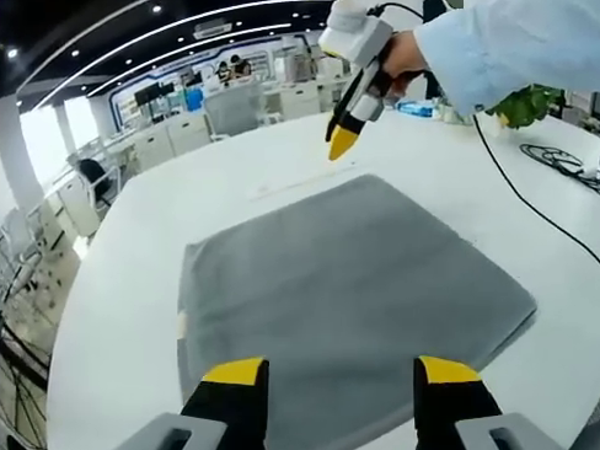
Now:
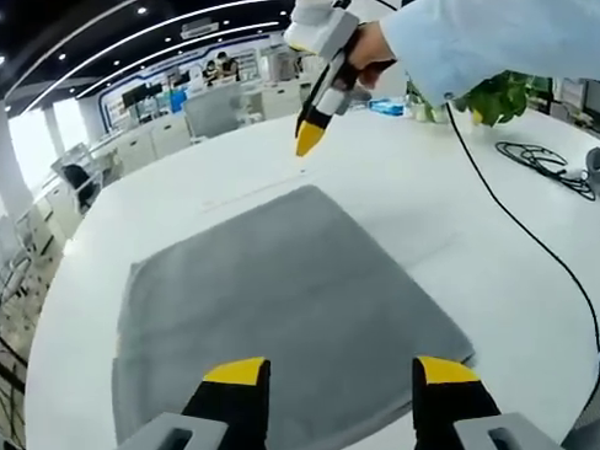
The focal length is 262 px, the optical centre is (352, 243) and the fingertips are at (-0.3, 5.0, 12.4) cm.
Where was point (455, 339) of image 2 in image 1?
[519, 308]
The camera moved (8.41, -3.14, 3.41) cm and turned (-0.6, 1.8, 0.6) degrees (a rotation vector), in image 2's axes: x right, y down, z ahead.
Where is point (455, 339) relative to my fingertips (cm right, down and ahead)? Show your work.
Match in image 1: (519, 308)
Lens distortion: too large to triangulate
Depth by eye ~ 21.9 cm
Right of the camera ~ 9.7 cm
Down from the camera ~ 9.0 cm
From the fingertips = (right, down, depth) - fingertips = (9.7, 9.0, 21.9) - (-0.3, 5.0, 12.4) = (10.0, 4.0, 9.5) cm
Between the fingers? no
